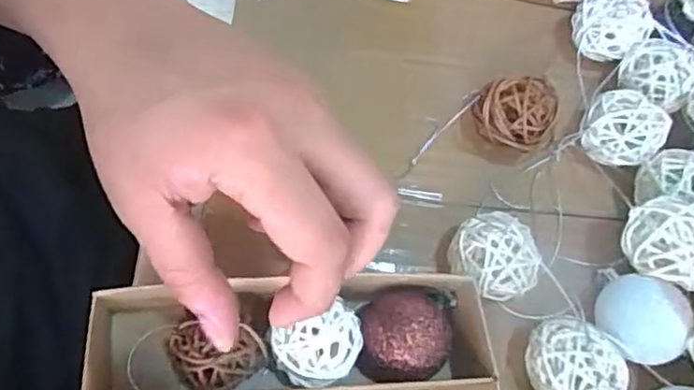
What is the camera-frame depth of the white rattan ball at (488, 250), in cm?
29.6
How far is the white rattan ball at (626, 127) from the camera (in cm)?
32.6
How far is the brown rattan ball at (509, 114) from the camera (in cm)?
32.8
